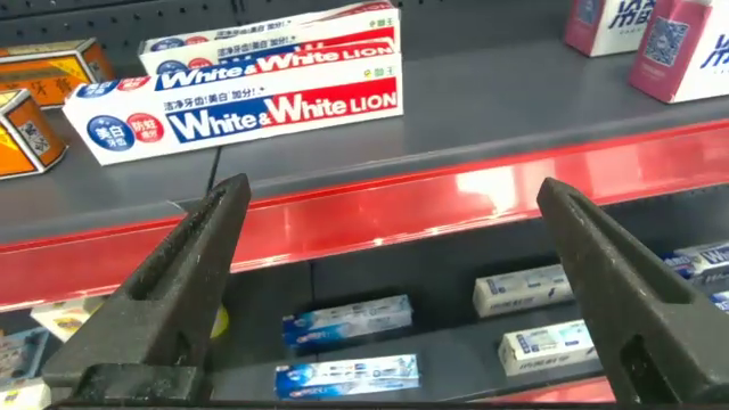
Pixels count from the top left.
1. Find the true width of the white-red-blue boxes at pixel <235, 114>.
About 2.0 in
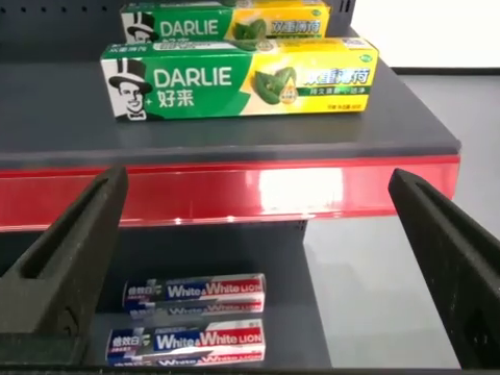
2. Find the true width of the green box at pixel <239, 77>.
About 1.9 in
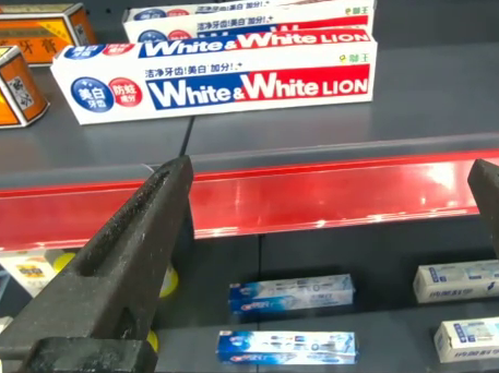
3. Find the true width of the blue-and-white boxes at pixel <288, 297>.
About 1.9 in
